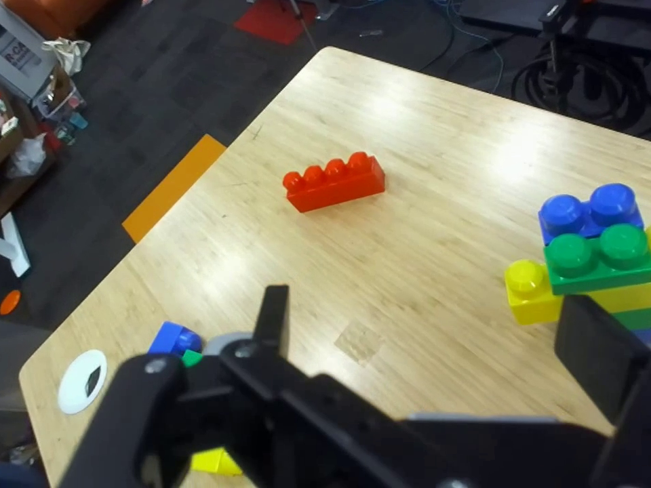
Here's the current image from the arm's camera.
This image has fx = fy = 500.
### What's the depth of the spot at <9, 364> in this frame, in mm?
Estimated at 1291mm.

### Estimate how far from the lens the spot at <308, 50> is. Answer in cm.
About 259cm.

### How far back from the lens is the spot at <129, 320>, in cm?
I'd say 77cm.

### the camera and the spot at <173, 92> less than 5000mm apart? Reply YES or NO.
YES

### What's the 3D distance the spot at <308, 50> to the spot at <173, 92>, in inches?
Approximately 38in.

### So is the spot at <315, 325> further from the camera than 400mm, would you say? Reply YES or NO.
YES

